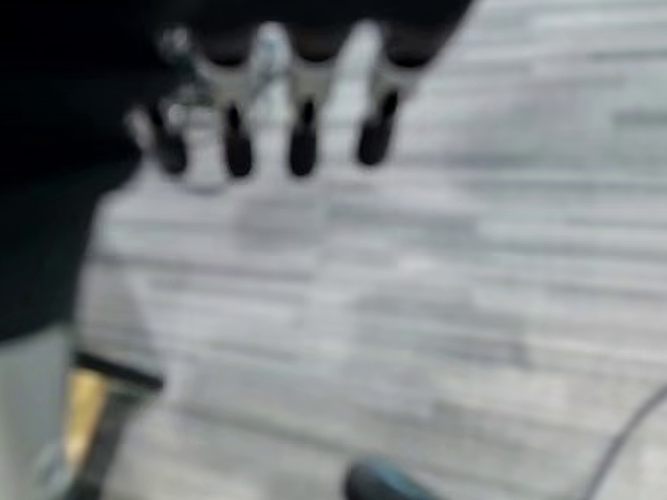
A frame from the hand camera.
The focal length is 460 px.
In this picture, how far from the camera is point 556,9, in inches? Approximately 32.2 inches.
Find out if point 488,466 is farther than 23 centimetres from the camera Yes
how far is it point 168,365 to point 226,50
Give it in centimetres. 64.3 centimetres
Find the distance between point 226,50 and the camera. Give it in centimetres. That's 12.6 centimetres.
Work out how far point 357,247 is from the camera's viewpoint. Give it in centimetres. Around 69.9 centimetres.
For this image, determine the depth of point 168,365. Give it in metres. It's about 0.684 metres away.
